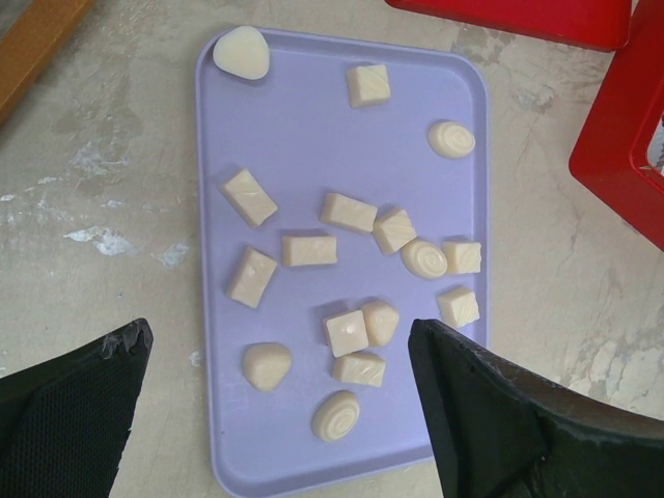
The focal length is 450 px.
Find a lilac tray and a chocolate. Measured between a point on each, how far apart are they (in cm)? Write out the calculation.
Lilac tray: pixel (302, 145), depth ≈ 30.2 cm
Chocolate: pixel (309, 249), depth ≈ 29.5 cm
Offset in the image plane ≈ 7.0 cm
Depth offset = 30.2 - 29.5 = 0.7 cm
Straight-line distance = √(offset in the image plane² + depth offset²) = √(7.0² + 0.7²) = 7.0 cm
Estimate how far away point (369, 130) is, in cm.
31.9
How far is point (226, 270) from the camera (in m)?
0.289
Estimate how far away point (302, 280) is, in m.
0.308
